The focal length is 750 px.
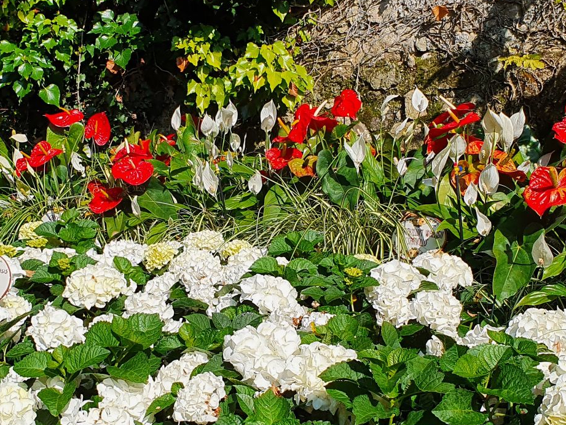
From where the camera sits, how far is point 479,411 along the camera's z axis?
1.44 m

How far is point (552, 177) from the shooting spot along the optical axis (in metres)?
1.95

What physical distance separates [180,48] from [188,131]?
3.37ft

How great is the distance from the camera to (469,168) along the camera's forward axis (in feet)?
7.93

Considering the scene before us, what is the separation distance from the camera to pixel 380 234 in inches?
98.5

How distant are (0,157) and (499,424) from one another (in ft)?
8.19

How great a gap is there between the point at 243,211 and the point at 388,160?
61cm

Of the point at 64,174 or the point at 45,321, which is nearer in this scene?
the point at 45,321

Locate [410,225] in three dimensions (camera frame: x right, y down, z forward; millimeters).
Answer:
(426, 44, 2527)

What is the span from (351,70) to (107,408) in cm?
307

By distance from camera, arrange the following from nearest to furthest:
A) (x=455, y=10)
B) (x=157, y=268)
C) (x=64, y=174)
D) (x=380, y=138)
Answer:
1. (x=157, y=268)
2. (x=380, y=138)
3. (x=64, y=174)
4. (x=455, y=10)

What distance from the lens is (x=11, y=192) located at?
3.46 metres

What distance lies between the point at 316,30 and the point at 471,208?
2.34 meters

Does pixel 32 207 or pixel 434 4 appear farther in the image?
pixel 434 4

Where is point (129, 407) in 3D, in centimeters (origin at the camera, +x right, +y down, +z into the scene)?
(-32, 41, 156)

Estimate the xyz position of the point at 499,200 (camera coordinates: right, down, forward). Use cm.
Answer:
(64, -4, 224)

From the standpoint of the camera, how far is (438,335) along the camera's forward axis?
1798 mm

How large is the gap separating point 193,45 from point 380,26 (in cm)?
103

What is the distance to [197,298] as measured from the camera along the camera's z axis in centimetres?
206

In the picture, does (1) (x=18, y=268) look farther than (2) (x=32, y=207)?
No

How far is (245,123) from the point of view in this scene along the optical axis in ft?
14.3

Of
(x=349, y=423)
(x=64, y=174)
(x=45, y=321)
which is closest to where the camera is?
(x=349, y=423)

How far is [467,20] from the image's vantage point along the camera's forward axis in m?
3.92
